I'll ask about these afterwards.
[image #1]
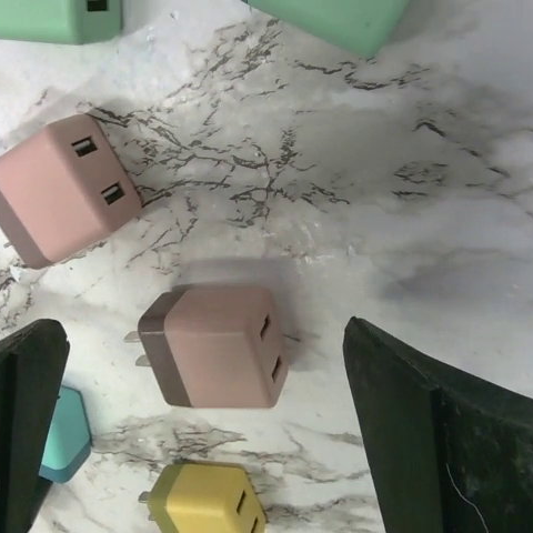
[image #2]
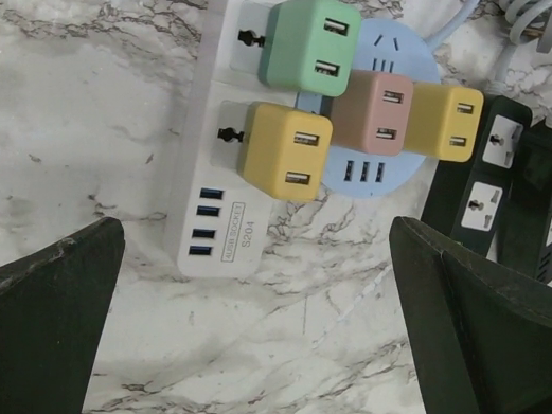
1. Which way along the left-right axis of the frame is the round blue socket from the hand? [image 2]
right
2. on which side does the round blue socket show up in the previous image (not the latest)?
left
